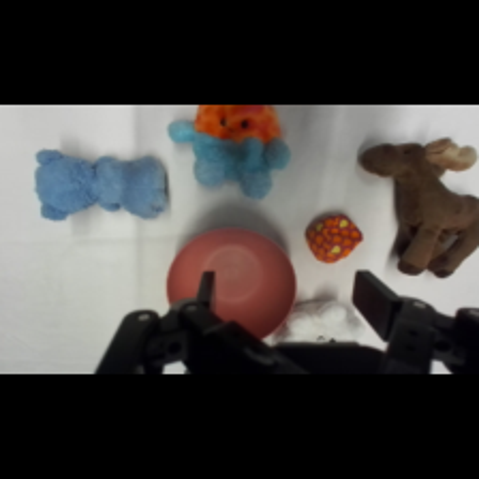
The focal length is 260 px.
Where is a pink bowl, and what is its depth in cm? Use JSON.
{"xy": [232, 281], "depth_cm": 40.9}
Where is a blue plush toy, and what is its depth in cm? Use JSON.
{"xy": [99, 184], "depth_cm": 32.5}
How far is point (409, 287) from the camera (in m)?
0.416
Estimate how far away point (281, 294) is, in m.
0.381
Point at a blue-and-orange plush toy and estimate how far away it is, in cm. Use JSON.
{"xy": [232, 144], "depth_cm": 30.4}
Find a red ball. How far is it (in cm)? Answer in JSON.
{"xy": [334, 238], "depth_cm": 35.0}
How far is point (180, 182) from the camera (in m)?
0.372
